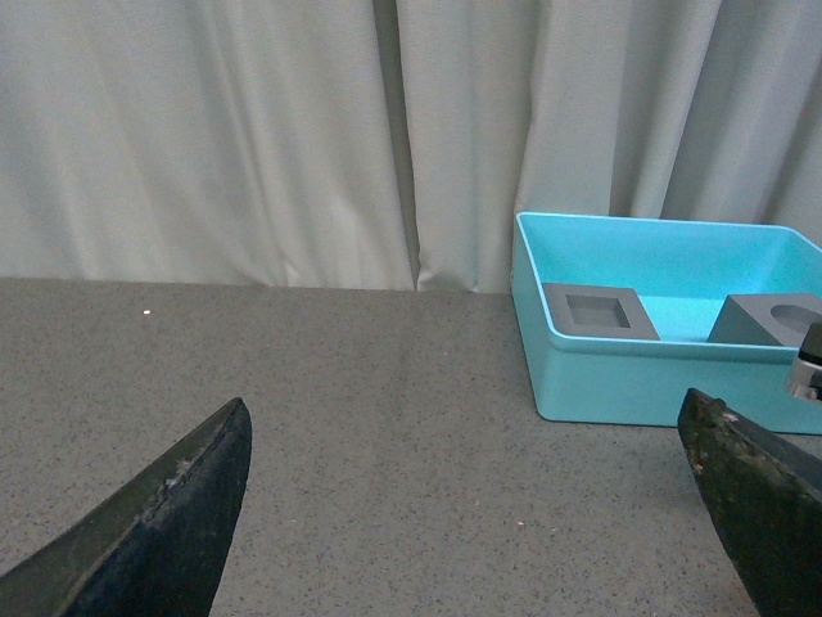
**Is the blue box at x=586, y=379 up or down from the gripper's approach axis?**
down

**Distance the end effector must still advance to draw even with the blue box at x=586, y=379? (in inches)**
10.3 inches

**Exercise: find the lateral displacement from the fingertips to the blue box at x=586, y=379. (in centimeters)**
13.7 centimeters to the right

